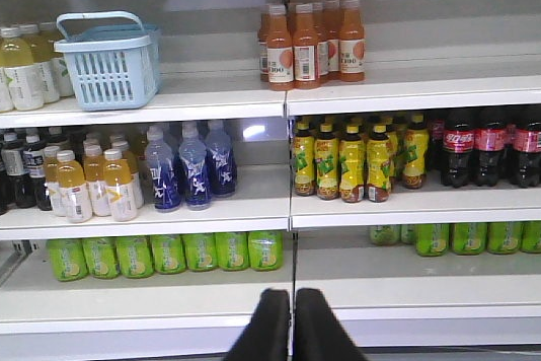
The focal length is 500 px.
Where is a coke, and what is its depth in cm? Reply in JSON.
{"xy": [458, 129], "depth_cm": 131.6}
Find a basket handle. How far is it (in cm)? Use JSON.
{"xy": [95, 15], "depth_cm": 107.0}
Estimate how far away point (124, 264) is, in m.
1.507
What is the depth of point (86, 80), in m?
1.125
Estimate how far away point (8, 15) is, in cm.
143.1
